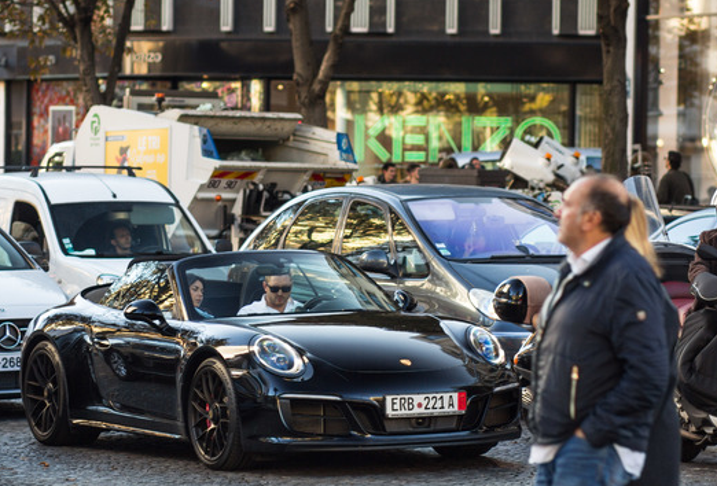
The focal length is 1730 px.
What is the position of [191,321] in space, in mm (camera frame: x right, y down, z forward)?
(-979, 463, 10144)

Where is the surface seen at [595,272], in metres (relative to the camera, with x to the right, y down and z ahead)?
(0.67, 0.08, 4.88)

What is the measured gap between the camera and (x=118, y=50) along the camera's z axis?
33.7 metres

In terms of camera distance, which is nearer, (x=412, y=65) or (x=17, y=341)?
(x=17, y=341)

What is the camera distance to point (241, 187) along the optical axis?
77.3 ft

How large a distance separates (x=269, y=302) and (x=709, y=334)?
2.61m

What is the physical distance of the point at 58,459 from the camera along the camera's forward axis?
10541 millimetres

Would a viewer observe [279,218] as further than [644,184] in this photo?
Yes

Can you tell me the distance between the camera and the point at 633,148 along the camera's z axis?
31.7 metres

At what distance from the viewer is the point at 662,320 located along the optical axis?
4893 millimetres

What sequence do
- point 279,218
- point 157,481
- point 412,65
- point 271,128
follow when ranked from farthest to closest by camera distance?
point 412,65 → point 271,128 → point 279,218 → point 157,481

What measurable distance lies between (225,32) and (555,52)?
8285mm

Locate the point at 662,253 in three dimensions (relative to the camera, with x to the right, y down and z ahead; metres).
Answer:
(2.15, 0.07, 12.18)

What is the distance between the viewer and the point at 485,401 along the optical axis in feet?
31.7

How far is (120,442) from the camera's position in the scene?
11.6 metres

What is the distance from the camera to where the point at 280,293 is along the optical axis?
1047 centimetres

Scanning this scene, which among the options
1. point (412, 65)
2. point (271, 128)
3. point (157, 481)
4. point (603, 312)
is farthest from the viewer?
point (412, 65)

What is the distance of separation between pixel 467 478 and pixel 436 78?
113 ft

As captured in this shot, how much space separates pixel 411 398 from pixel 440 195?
4.59m

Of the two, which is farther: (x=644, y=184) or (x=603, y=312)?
(x=644, y=184)

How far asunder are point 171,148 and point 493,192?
10.6 m

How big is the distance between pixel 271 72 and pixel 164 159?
64.2 ft

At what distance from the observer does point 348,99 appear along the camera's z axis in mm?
43788
